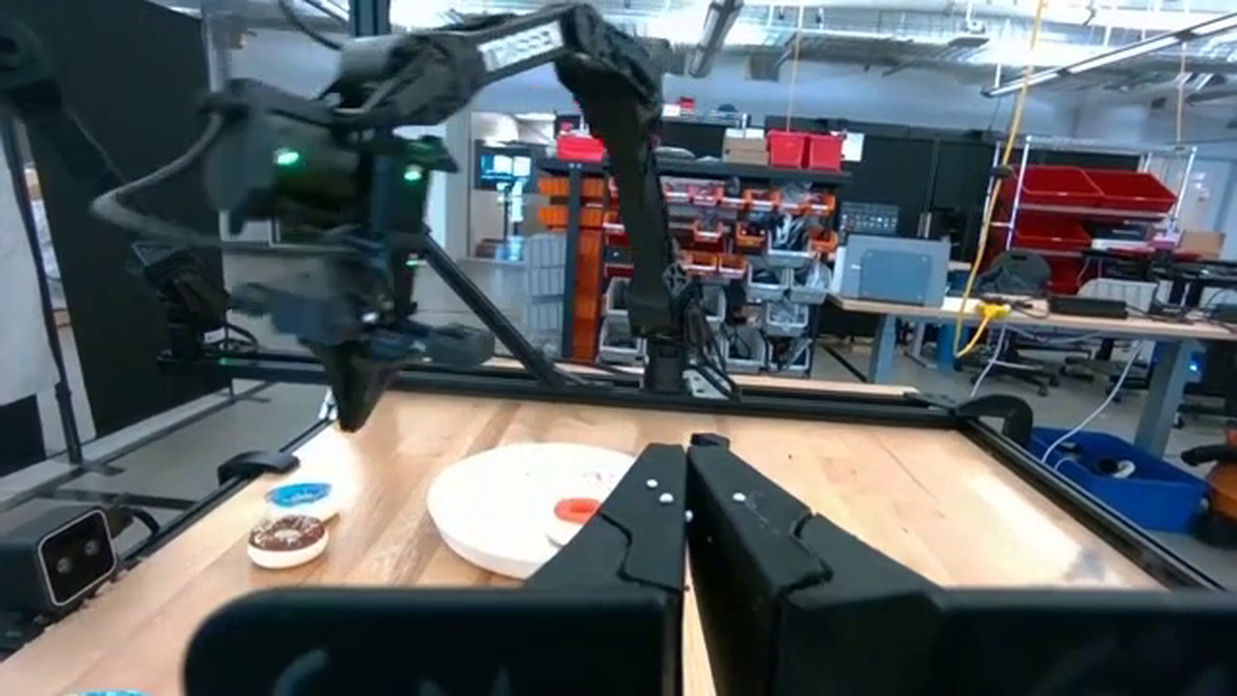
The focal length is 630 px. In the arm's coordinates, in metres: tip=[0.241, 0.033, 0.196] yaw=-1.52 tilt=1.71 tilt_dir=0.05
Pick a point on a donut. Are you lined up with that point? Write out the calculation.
Donut: at (290, 538)
Spot straight below the gripper: below the picture
Error right in the picture ≈ -0.225 m
Error up in the picture ≈ 0.282 m
Picture right, in the arm's axes = (cos(yaw), sin(yaw)) = (cos(-1.52), sin(-1.52)) = (0.051, -0.999)
Picture up, in the arm's axes = (-sin(yaw), cos(yaw)) = (0.999, 0.051)
Move = error right × picture right + error up × picture up = -0.225 × (0.051, -0.999) + 0.282 × (0.999, 0.051) = (0.270, 0.239) m
Goal = tip + move = (0.241, 0.033) + (0.270, 0.239) = (0.511, 0.272) m
Distance to move = √(0.270² + 0.239²) = 0.361 m
Lined up (within 0.02 m)? 0.361 ≥ 0.02, so no
